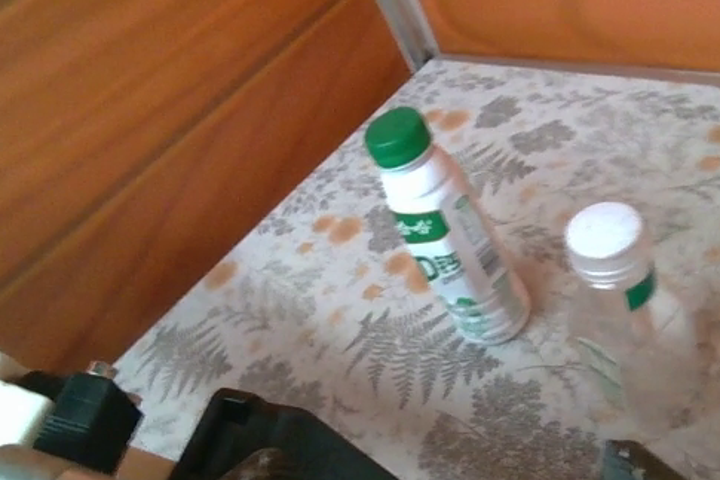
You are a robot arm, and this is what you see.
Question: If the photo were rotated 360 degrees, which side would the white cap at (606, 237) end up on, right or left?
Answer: right

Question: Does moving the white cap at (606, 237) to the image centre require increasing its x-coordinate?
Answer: no

